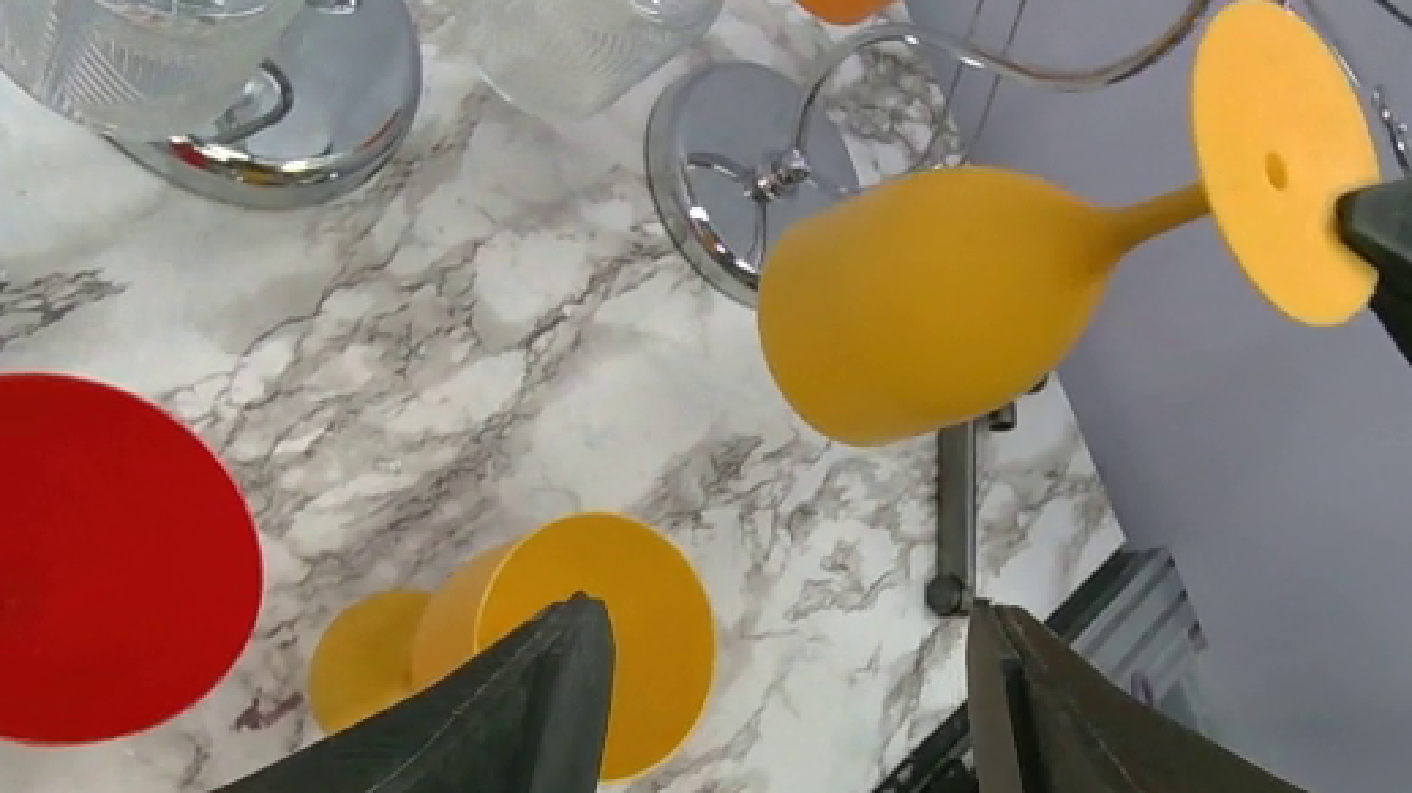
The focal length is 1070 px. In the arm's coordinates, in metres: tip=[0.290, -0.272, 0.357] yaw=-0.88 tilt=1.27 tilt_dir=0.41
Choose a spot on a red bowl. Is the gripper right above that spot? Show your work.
Red bowl: at (107, 554)
Spot straight below the gripper: (197, 739)
Gap right in the picture: about -0.054 m
Gap up in the picture: about 0.040 m
Picture right, in the arm's axes = (cos(yaw), sin(yaw)) = (cos(-0.88), sin(-0.88)) = (0.637, -0.771)
Picture up, in the arm's axes = (-sin(yaw), cos(yaw)) = (0.771, 0.637)
Move = gap right * picture right + gap up * picture up = -0.054 * (0.637, -0.771) + 0.040 * (0.771, 0.637) = (-0.004, 0.067) m
Target = tip + move = (0.290, -0.272) + (-0.004, 0.067) = (0.286, -0.205) m
Distance to move = sqrt((-0.004)^2 + 0.067^2) = 0.067 m
Lined up (within 0.02 m)? 0.067 >= 0.02, so no
